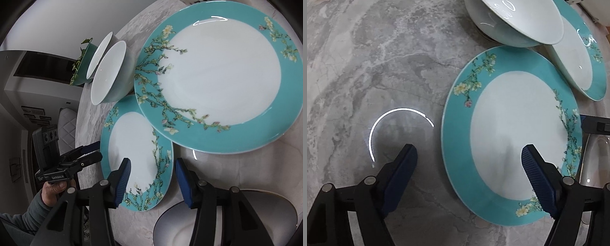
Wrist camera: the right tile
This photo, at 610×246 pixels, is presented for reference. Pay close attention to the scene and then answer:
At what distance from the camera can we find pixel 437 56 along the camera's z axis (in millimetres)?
155

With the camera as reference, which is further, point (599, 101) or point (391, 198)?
point (599, 101)

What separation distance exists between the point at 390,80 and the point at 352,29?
7.7cm

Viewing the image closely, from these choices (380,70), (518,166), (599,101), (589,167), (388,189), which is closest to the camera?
(388,189)

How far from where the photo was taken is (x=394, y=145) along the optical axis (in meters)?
0.134

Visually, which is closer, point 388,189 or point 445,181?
point 388,189

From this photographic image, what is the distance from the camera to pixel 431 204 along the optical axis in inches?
5.49

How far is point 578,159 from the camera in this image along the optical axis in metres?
0.198

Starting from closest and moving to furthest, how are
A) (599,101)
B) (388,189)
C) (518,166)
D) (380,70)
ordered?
(388,189), (380,70), (518,166), (599,101)

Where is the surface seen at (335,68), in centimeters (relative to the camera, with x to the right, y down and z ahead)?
(-11.8, -4.7, 11.8)

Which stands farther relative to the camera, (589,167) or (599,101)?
(599,101)

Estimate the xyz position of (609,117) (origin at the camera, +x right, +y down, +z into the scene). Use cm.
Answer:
(39.4, 0.0, 29.7)

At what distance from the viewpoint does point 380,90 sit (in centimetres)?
13.2

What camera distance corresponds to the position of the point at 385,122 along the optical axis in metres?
0.132

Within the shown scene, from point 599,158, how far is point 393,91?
348 millimetres

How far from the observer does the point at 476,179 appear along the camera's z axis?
0.147m

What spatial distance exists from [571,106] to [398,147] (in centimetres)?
23.3

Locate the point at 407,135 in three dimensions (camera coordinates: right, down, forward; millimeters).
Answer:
(-44, 12, 138)

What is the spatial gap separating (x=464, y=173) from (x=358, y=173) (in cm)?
9.6

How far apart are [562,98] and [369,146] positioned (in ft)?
0.796

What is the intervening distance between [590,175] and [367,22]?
39.1 centimetres

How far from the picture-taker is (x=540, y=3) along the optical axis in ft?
0.525

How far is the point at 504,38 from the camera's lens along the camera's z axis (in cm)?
14.0
